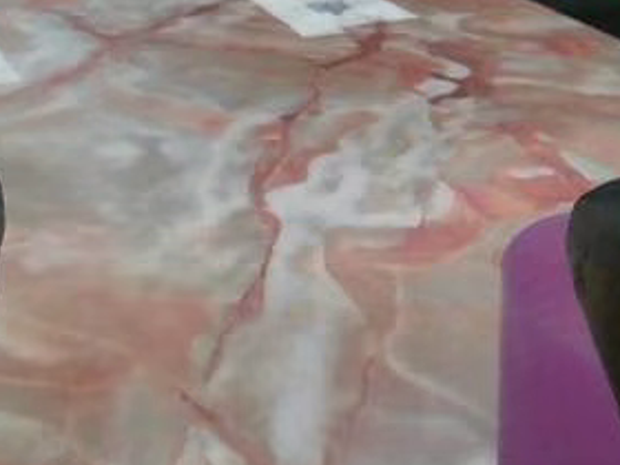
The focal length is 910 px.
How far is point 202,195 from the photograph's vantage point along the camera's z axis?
1.417 ft

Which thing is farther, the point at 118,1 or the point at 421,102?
the point at 118,1

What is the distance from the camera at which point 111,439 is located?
0.961ft

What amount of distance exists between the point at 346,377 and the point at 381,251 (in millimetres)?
86

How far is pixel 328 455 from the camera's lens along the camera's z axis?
11.56 inches

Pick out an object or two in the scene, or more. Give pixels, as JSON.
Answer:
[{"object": "cup", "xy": [572, 421]}]

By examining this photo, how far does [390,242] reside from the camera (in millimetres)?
403

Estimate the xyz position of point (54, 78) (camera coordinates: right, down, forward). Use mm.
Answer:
(-164, -98, 552)

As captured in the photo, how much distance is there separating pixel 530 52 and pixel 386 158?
20.3cm

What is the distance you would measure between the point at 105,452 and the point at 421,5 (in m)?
0.51

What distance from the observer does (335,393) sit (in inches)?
12.54

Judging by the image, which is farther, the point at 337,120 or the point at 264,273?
the point at 337,120

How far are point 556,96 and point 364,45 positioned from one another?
0.14m

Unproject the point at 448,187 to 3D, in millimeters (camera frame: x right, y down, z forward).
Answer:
(67, -23, 449)

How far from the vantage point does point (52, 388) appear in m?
0.31

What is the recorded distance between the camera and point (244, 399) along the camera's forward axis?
1.026 feet

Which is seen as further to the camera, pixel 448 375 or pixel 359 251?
pixel 359 251

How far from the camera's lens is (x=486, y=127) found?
512 mm
